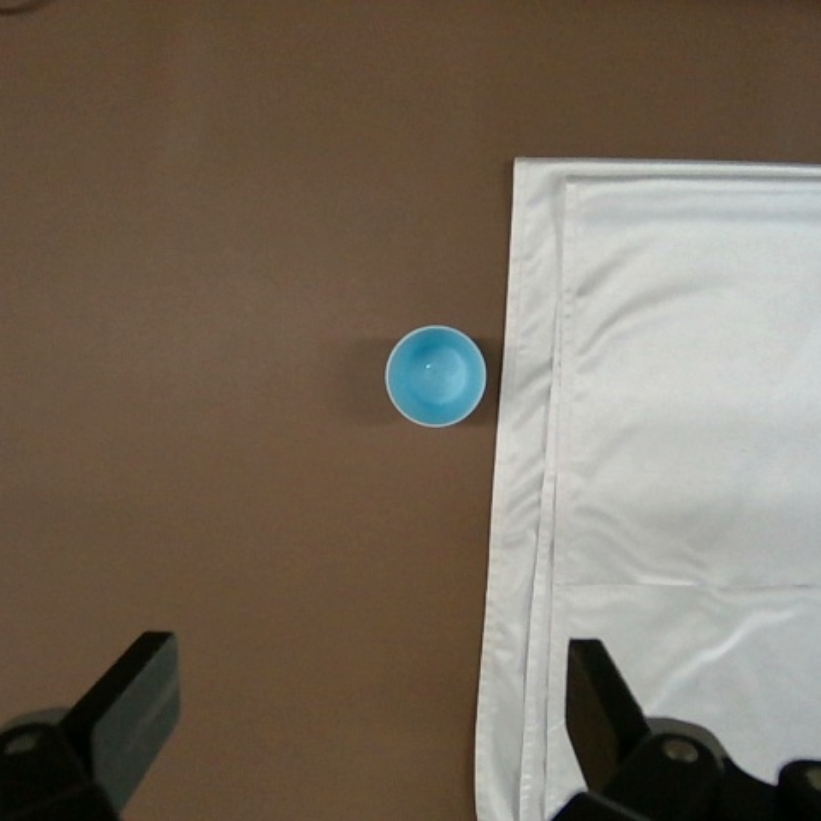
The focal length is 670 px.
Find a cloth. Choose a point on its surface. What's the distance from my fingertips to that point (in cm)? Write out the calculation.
Where the fingertips would meet: at (374, 668), depth ≈ 16.4 cm
Cloth: at (727, 460), depth ≈ 57.9 cm
Ahead = object depth - fingertip depth = 57.9 - 16.4 = 41.5 cm
Right of the fingertips ≈ 28.4 cm
Down from the fingertips ≈ -2.5 cm
Distance = √(ahead² + right² + down²) = √(41.5² + 28.4² + (-2.5)²) = 50.3 cm
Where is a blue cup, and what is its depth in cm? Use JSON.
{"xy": [435, 375], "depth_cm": 58.1}
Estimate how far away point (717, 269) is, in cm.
56.7
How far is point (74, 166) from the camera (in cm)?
59.1
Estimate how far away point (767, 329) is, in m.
0.568
